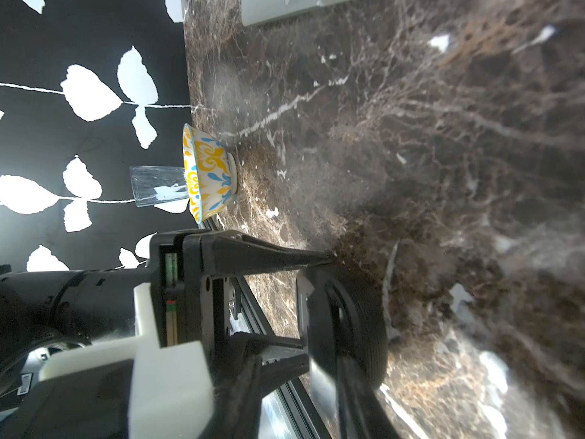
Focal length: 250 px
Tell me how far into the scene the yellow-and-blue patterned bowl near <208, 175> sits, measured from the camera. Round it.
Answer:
29 cm
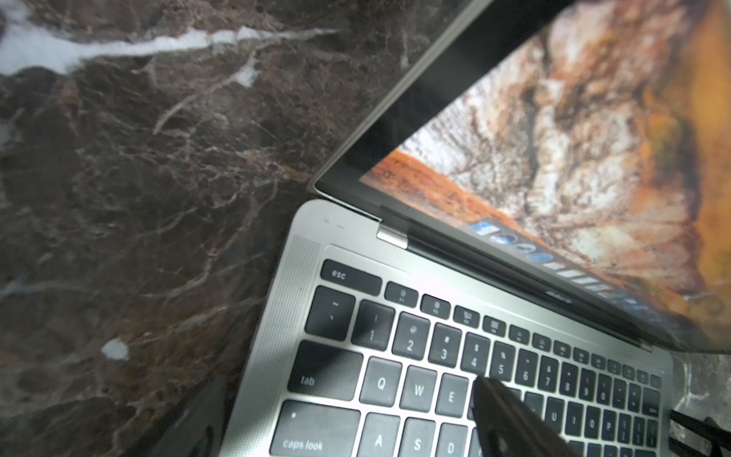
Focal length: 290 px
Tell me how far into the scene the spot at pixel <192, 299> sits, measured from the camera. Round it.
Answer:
9 cm
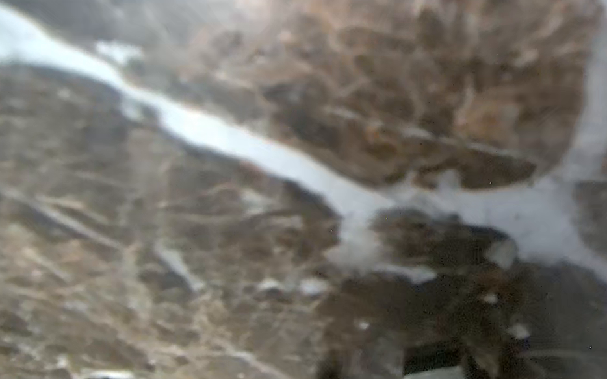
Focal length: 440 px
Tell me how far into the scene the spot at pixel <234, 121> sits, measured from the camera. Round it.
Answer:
6 cm
